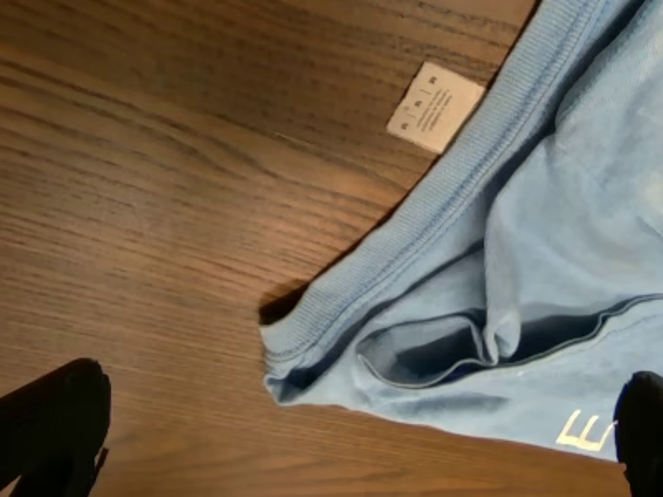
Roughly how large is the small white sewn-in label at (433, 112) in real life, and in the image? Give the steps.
Real size: about 2.6 cm
Edges: (415, 143), (455, 75)
Apparent size = sqrt((455 - 415)^2 + (143 - 75)^2) = 79 px
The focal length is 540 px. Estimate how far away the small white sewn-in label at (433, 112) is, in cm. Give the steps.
Distance = focal length * real size / apparent size = 540 * 2.6 / 79 = 17.8 cm
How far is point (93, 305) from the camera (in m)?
0.199
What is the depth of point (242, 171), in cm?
17.8
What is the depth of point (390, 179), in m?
0.188
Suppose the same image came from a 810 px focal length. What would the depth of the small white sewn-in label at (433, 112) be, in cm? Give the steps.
Distance = focal length * real size / apparent size = 810 * 2.6 / 79 = 26.7 cm
